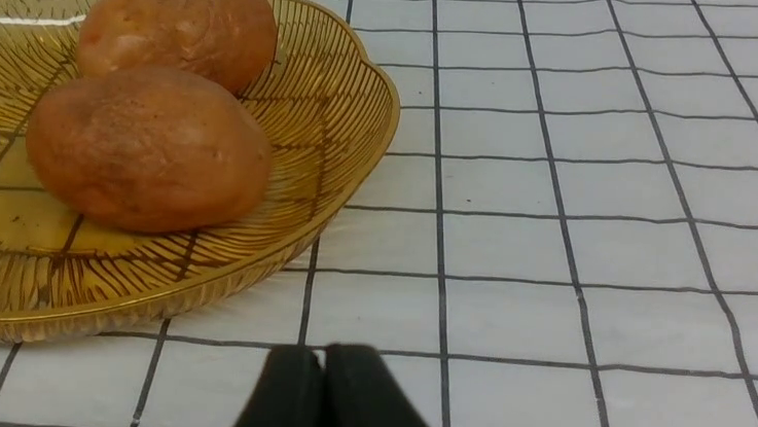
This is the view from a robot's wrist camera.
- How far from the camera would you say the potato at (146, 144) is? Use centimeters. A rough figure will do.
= 33
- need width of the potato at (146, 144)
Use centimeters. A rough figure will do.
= 6
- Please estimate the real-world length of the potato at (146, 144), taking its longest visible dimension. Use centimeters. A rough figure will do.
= 9
